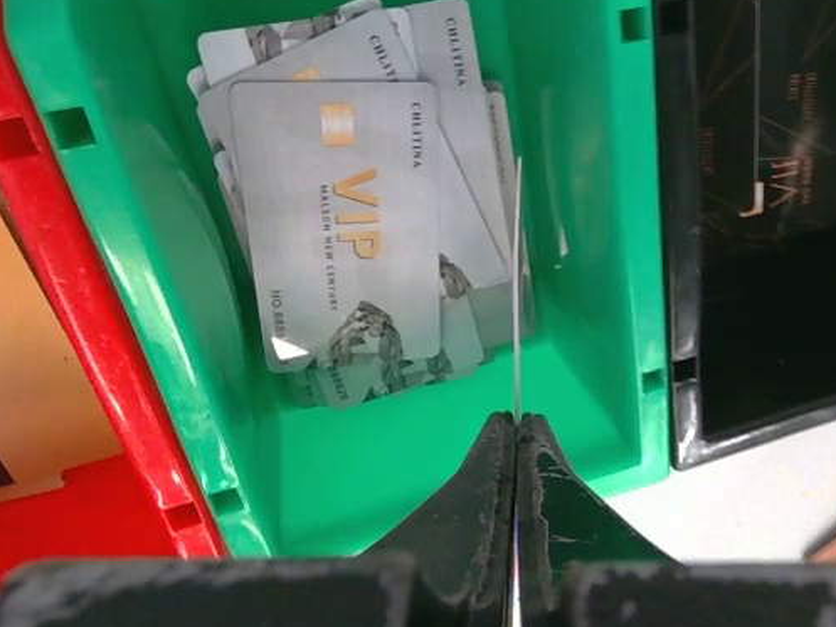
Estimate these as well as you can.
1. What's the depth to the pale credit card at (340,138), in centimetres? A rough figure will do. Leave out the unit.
20
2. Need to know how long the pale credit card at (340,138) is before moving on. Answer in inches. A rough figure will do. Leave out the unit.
3
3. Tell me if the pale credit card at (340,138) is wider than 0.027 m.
yep
